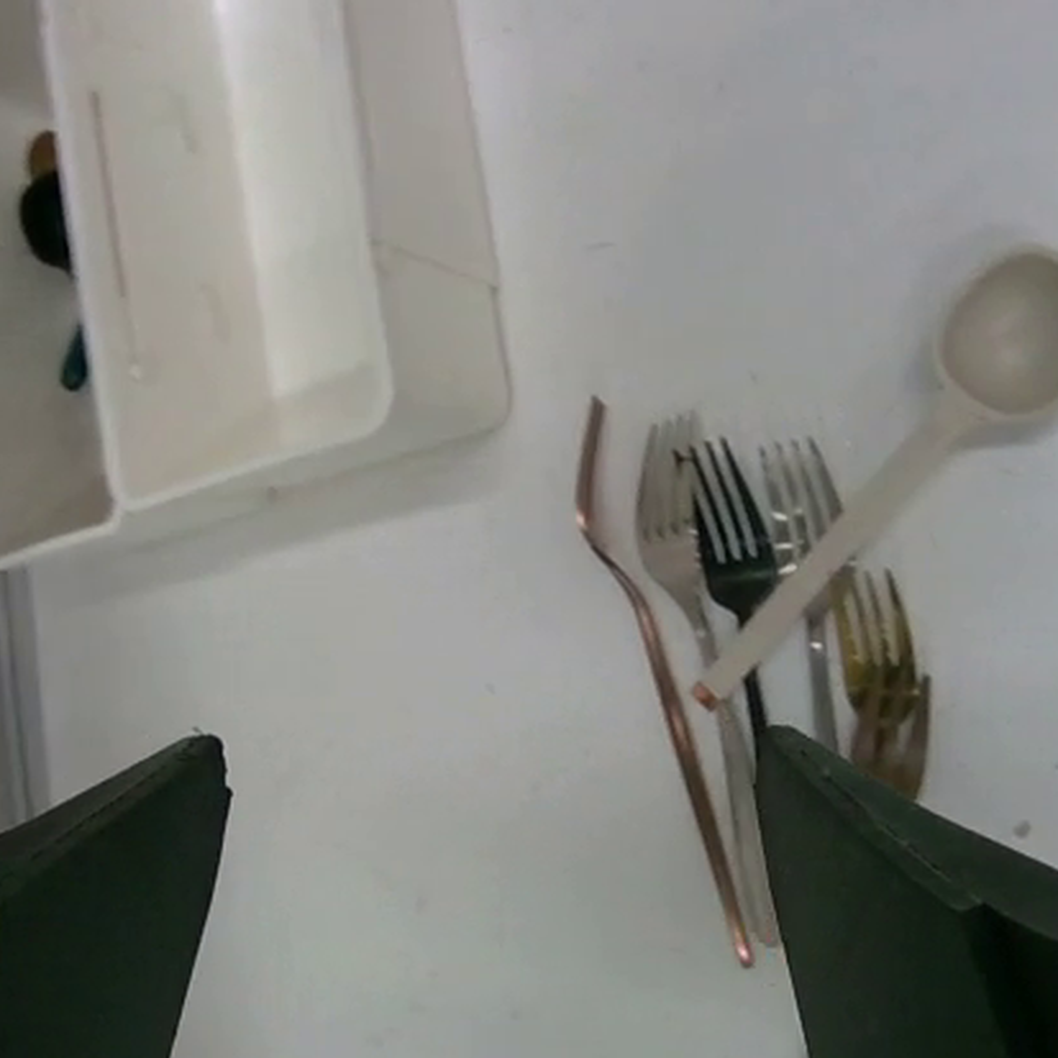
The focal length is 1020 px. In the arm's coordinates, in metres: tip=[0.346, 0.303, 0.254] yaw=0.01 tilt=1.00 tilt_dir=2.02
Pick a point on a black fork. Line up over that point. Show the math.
Black fork: pixel (739, 557)
Spot straight below the gripper: (881, 672)
Gap right in the picture ≈ -0.047 m
Gap up in the picture ≈ 0.039 m
Picture right, in the arm's axes = (cos(yaw), sin(yaw)) = (cos(0.01), sin(0.01)) = (1.000, 0.010)
Picture up, in the arm's axes = (-sin(yaw), cos(yaw)) = (-0.010, 1.000)
Move = gap right * picture right + gap up * picture up = -0.047 * (1.000, 0.010) + 0.039 * (-0.010, 1.000) = (-0.047, 0.039) m
Goal = tip + move = (0.346, 0.303) + (-0.047, 0.039) = (0.299, 0.342) m
Length of the move = sqrt((-0.047)^2 + 0.039^2) = 0.061 m
Already lined up (within 0.02 m)? 0.061 >= 0.02, so no
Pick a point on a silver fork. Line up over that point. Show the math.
Silver fork: pixel (664, 511)
Spot straight below the gripper: (881, 672)
Gap right in the picture ≈ -0.075 m
Gap up in the picture ≈ 0.058 m
Picture right, in the arm's axes = (cos(yaw), sin(yaw)) = (cos(0.01), sin(0.01)) = (1.000, 0.010)
Picture up, in the arm's axes = (-sin(yaw), cos(yaw)) = (-0.010, 1.000)
Move = gap right * picture right + gap up * picture up = -0.075 * (1.000, 0.010) + 0.058 * (-0.010, 1.000) = (-0.076, 0.057) m
Goal = tip + move = (0.346, 0.303) + (-0.076, 0.057) = (0.270, 0.360) m
Length of the move = sqrt((-0.076)^2 + 0.057^2) = 0.095 m
Already lined up (within 0.02 m)? 0.095 >= 0.02, so no
